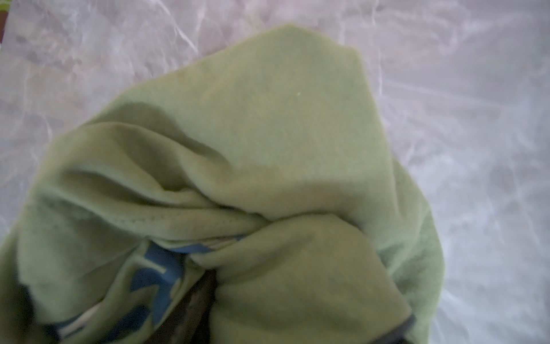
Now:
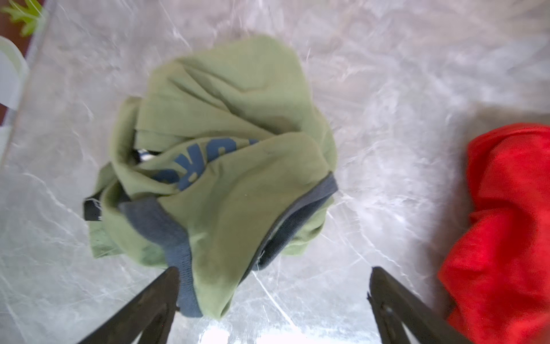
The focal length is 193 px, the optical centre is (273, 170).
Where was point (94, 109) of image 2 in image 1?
[53, 123]
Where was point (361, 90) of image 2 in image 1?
[497, 69]
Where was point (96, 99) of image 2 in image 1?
[56, 108]
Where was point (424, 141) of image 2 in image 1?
out of view
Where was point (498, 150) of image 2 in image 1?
out of view
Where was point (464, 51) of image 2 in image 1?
out of view
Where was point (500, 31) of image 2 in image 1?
out of view
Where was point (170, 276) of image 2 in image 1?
on the gripper
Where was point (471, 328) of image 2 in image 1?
out of view
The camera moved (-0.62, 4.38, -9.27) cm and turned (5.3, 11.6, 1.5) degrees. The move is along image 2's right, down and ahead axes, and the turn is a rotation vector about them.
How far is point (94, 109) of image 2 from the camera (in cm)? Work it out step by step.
Same point in image 1: (53, 123)
Lens distortion: small
Without the rotation = (53, 123) rotated by (-5.3, -11.6, -1.5) degrees = (-60, 138)
Parallax in x = -60 − 94 = -154 px
Pixels from centre = -60 − 273 = -333 px
Depth = (focal length × move right − pixels from centre × move ahead) / parallax = (193 × (-0.62) − (-333) × (-9.27)) / (-154) = (-119.66 − 3086.91) / (-154) = -3206.57 / (-154) = 20.8 cm
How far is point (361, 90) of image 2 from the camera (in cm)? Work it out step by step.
Same point in image 1: (497, 69)
Lens distortion: small, but non-square pixels can throw off triangulation
Depth ≈ 22.4 cm
